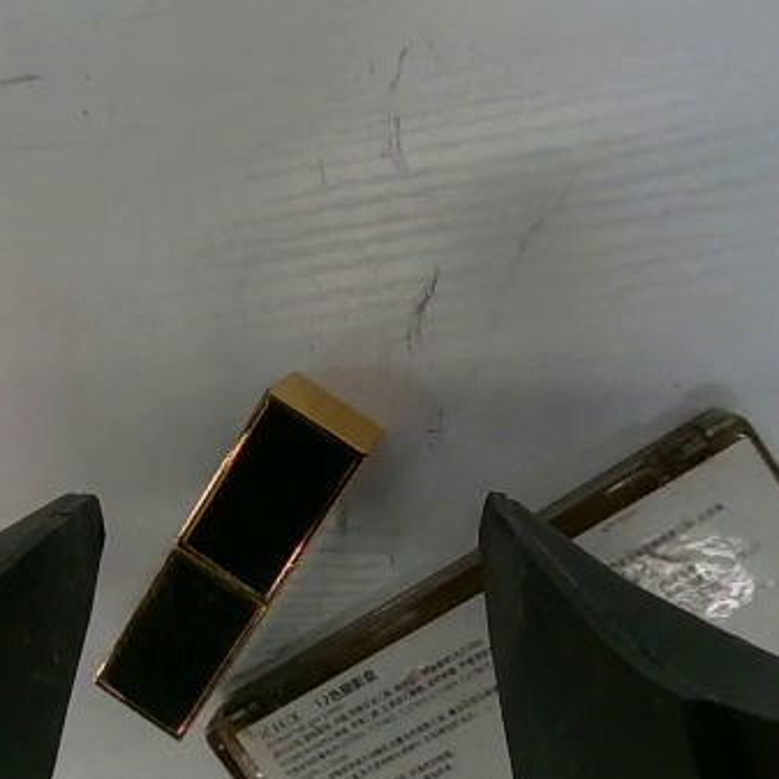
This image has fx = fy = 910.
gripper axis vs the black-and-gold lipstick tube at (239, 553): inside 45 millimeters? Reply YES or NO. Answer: YES
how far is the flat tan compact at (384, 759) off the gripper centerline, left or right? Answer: Right: 19 millimeters
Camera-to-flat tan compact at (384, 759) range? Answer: About 189 millimeters
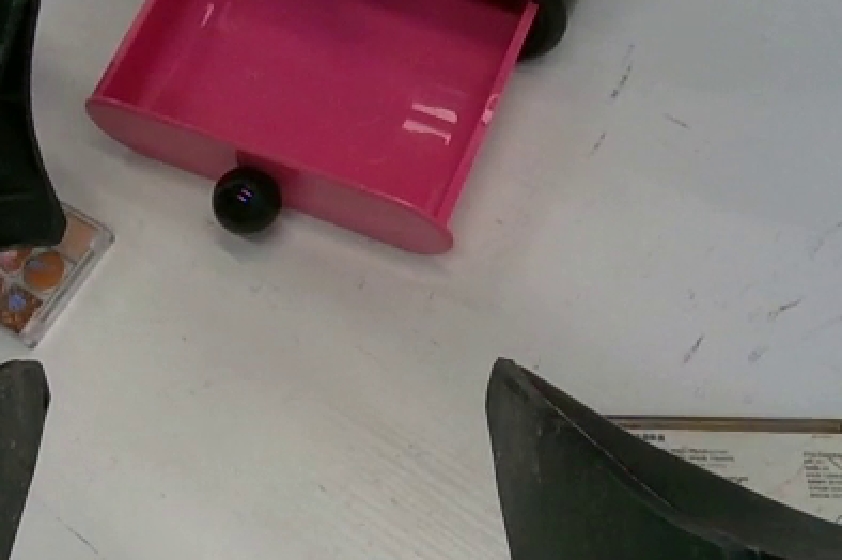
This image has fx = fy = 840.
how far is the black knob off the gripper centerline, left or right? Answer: Left: 18 millimeters
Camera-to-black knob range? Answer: About 356 millimeters
